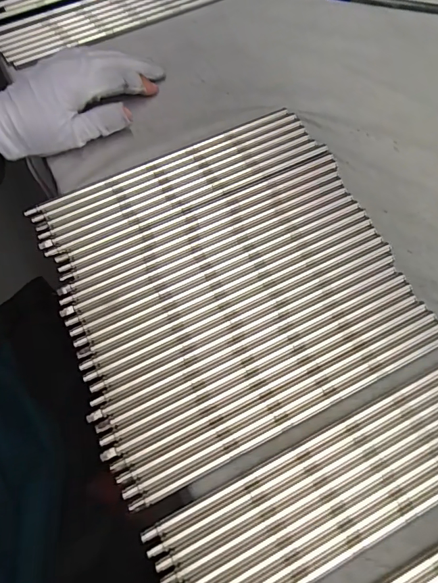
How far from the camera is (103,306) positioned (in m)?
0.307

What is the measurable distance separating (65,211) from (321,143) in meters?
0.210

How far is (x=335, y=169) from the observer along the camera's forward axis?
352 millimetres

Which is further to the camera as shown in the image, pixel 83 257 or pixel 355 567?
pixel 83 257

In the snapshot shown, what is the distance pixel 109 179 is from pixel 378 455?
26.4 centimetres

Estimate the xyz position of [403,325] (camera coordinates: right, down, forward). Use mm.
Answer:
(124, 22, 308)

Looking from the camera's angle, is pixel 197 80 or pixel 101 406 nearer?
pixel 101 406

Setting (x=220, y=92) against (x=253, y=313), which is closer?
(x=253, y=313)

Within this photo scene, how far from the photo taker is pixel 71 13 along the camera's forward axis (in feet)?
1.359

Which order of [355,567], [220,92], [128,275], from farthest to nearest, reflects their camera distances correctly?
1. [220,92]
2. [128,275]
3. [355,567]

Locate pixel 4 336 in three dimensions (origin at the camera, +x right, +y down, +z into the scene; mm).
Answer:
(-197, 40, 415)

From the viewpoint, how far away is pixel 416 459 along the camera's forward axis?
27.9 cm

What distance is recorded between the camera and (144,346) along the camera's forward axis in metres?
0.298

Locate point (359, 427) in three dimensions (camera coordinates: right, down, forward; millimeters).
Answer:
(85, 81, 284)

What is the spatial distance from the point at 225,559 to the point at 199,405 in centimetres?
8.0

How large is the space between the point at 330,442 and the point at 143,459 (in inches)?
4.39

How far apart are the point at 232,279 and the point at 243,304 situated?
0.020 meters

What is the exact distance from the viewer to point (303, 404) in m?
0.288

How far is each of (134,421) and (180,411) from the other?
0.029m

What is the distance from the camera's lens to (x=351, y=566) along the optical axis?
0.266 metres

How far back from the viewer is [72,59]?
34.1 cm

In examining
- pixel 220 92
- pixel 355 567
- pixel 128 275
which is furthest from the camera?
pixel 220 92

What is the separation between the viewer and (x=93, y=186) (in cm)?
34.0
